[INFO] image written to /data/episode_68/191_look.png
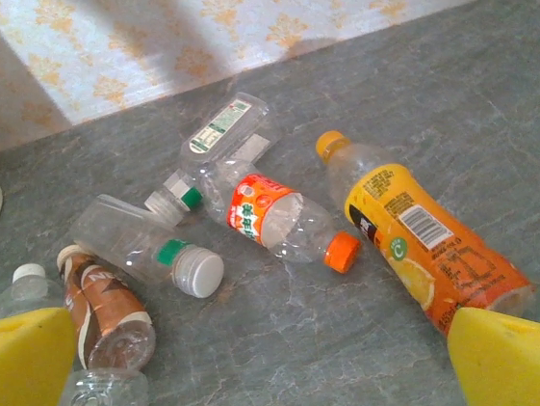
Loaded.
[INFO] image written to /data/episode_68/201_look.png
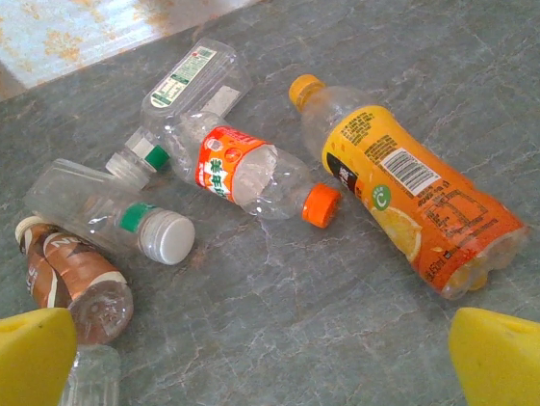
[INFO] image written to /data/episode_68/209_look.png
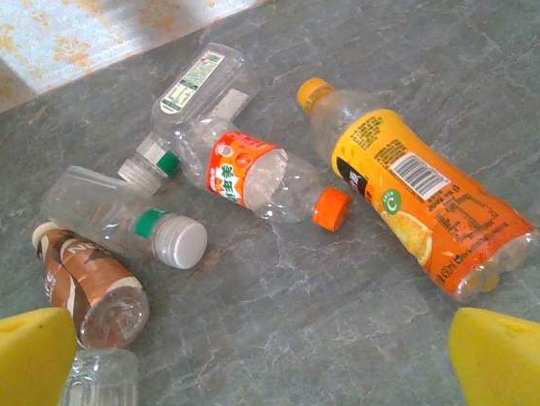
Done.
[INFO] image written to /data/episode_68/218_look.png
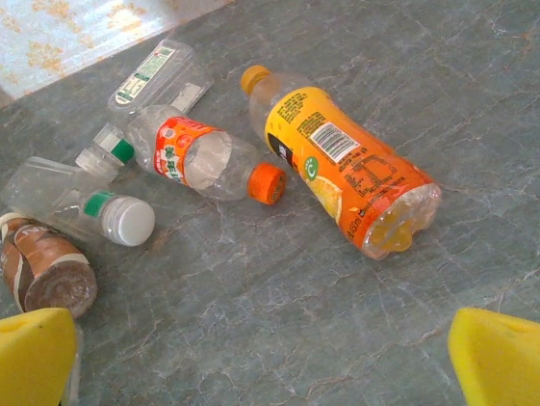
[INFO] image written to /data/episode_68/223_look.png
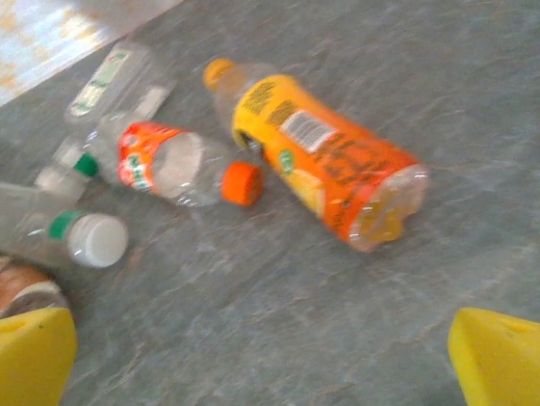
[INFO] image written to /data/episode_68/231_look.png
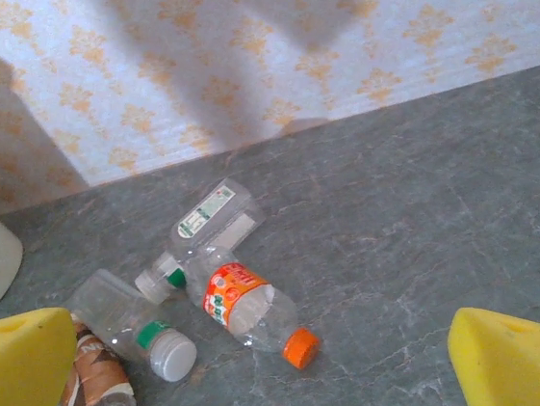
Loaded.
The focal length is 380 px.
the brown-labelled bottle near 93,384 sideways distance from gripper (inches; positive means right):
-6
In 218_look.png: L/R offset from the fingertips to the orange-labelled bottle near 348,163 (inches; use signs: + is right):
+2
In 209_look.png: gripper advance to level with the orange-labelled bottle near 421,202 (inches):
5
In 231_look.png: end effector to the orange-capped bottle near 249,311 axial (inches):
7
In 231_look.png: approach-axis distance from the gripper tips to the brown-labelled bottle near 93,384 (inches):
6
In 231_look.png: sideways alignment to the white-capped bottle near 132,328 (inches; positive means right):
-5
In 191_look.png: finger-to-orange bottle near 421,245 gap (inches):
7
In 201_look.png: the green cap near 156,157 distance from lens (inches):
14
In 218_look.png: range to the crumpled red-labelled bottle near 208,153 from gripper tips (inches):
9
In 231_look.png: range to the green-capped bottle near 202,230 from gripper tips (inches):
13
